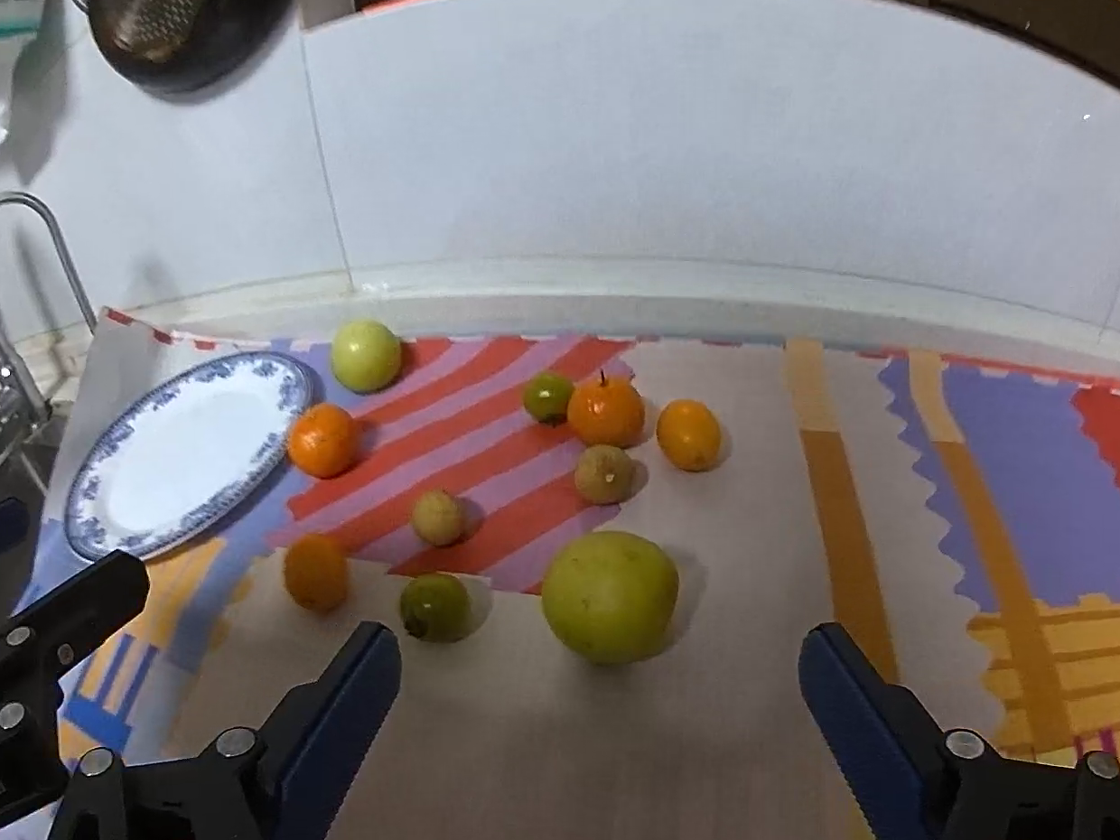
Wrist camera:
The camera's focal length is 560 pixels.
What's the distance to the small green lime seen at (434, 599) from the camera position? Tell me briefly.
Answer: Estimated at 20.3 cm.
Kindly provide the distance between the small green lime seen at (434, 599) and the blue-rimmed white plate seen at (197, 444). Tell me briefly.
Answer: Close to 25.3 cm.
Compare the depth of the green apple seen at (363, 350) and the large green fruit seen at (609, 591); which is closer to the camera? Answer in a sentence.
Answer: The large green fruit is the nearer one.
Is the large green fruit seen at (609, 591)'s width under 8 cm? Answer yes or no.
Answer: Yes.
